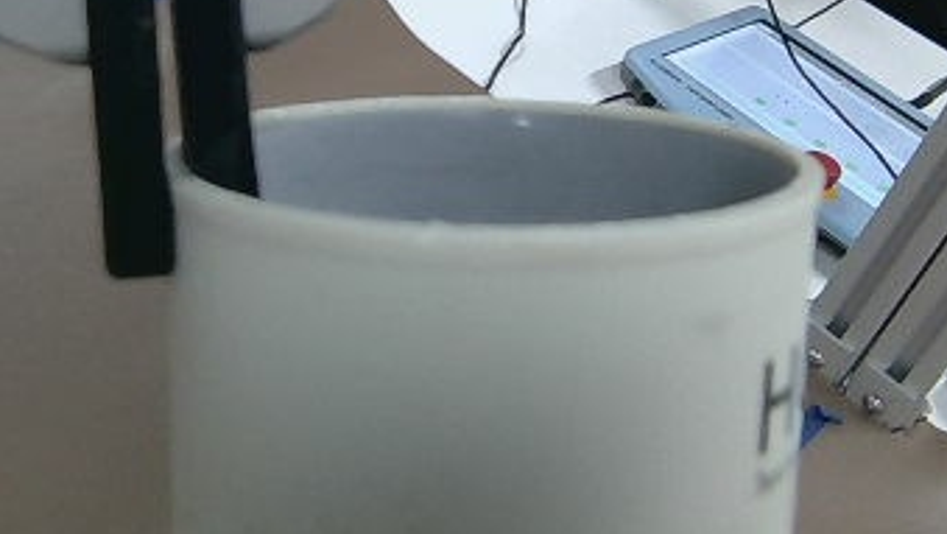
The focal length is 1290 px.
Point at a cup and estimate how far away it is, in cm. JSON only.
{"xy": [490, 350], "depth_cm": 13.7}
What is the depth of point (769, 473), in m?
0.152
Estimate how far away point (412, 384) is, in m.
0.138
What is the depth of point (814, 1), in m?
1.207
